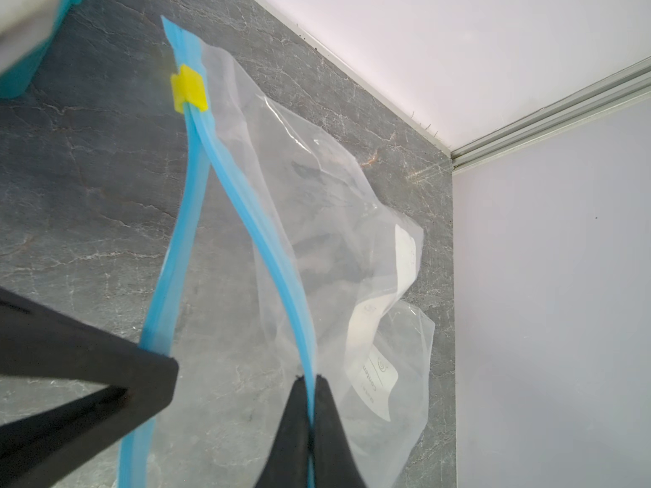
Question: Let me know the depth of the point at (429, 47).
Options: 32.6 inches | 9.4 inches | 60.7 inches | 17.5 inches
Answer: 17.5 inches

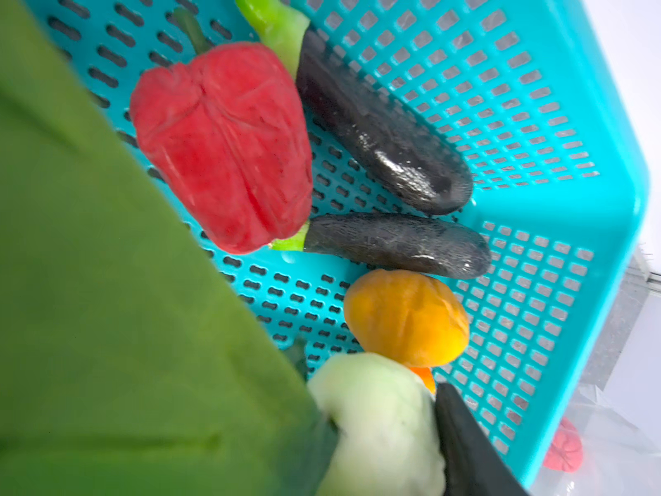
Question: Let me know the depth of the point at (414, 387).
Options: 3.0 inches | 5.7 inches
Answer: 3.0 inches

